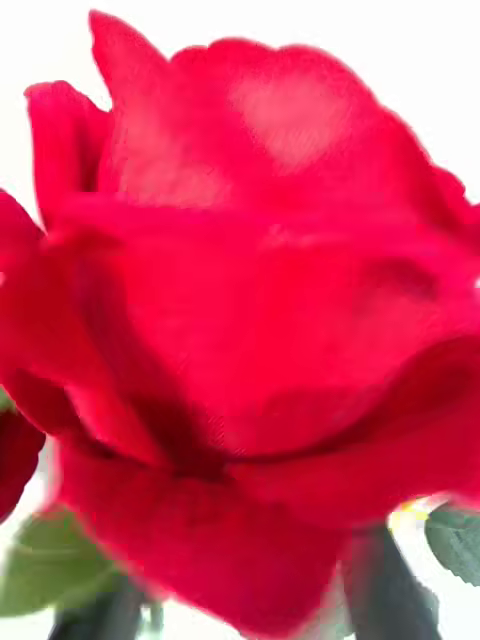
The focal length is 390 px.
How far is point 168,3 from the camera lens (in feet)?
0.266

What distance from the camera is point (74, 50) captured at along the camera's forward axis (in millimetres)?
84

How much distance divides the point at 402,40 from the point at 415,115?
1.5 cm

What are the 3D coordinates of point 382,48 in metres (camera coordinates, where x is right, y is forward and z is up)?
(0.031, 0.083, 0.058)

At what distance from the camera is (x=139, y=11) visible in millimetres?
82

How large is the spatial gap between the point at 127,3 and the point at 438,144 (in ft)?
0.243

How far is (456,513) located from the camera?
0.390 feet

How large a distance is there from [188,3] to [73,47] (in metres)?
0.026

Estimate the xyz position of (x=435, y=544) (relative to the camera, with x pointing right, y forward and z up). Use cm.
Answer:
(6.3, 12.2, -7.0)

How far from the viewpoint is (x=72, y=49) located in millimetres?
84

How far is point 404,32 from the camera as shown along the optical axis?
8.2 centimetres

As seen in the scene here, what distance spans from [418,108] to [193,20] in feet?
0.172

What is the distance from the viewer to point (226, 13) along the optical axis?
0.081m

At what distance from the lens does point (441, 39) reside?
82 millimetres

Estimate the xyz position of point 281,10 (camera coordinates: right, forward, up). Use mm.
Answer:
(10, 81, 65)

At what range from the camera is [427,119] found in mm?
87
